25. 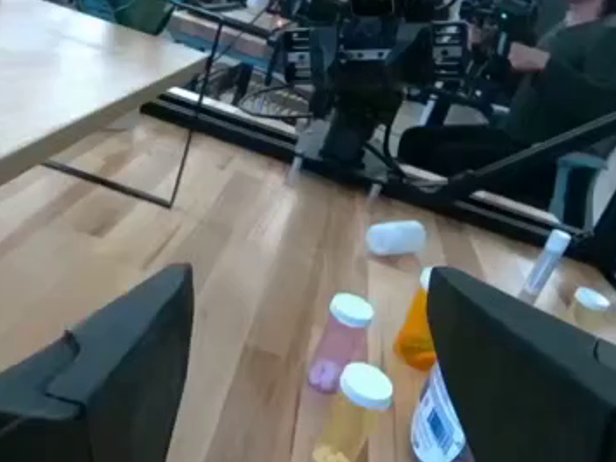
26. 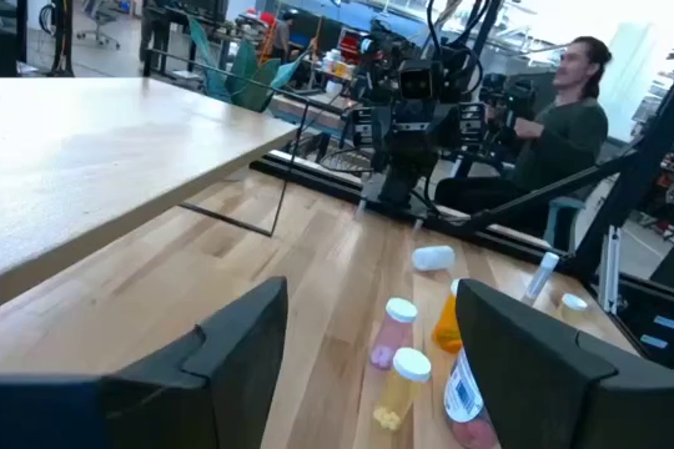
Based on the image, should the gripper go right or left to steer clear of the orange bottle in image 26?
Left

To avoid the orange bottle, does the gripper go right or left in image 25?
Left

